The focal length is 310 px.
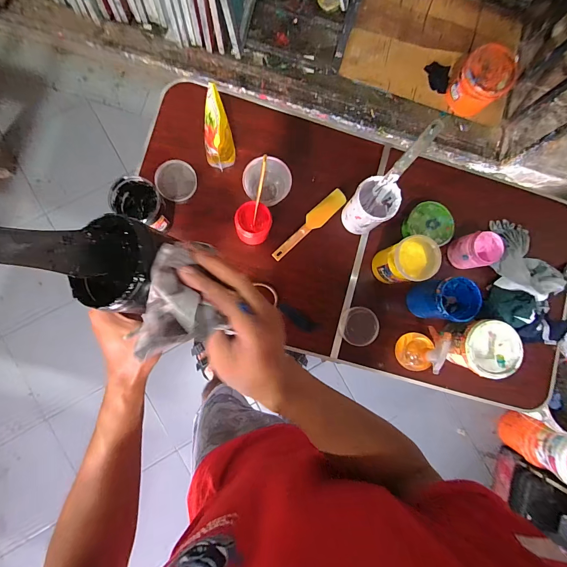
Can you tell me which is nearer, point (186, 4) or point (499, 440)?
point (186, 4)

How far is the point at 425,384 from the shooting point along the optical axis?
797 mm

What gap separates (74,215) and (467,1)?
7.192 feet

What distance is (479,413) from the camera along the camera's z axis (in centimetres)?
150.1

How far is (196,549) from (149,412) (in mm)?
1256

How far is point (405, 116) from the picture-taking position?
1.45 metres

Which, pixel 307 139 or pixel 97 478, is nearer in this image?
pixel 97 478

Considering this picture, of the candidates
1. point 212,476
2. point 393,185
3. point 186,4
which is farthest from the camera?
point 186,4

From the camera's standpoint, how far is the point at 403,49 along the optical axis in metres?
1.48

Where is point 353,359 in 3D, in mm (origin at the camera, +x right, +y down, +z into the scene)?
(175, 191, 780)

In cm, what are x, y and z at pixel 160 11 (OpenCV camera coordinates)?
(-51.6, -114.0, 130.0)

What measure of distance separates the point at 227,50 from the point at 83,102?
70.5 centimetres

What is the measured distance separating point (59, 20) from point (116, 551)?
6.286ft

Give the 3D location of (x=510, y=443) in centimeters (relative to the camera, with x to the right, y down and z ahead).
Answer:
(104.3, 73.3, 143.2)

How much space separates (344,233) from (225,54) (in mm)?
1146

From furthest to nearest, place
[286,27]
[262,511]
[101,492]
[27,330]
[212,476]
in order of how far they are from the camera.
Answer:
[286,27]
[27,330]
[212,476]
[101,492]
[262,511]

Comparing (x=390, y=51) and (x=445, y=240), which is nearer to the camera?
(x=445, y=240)

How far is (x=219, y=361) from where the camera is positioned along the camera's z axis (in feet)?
0.89

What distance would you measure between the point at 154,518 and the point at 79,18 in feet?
6.97

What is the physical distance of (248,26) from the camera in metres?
1.43

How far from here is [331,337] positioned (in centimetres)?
78.6

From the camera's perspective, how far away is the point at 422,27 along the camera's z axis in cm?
148.2

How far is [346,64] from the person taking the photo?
1.43 m
